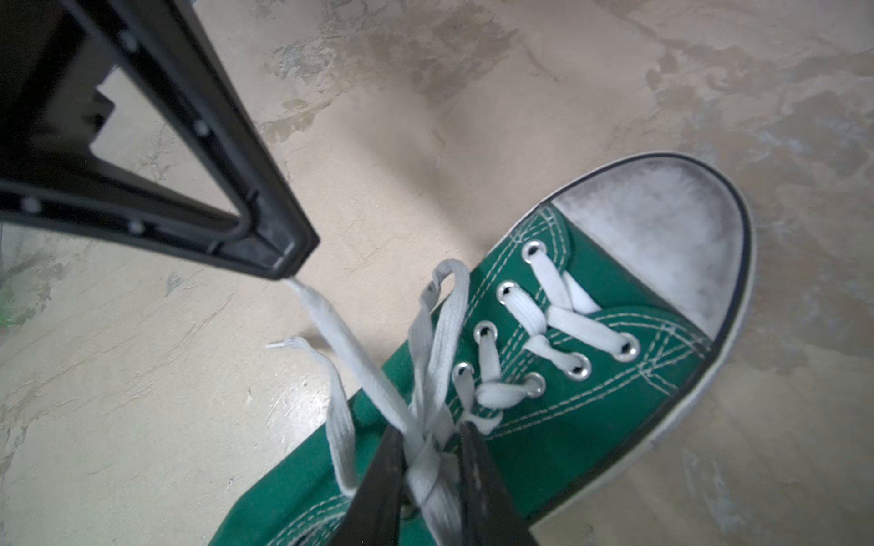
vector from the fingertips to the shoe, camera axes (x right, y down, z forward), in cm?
5.1, -2.4, 1.4
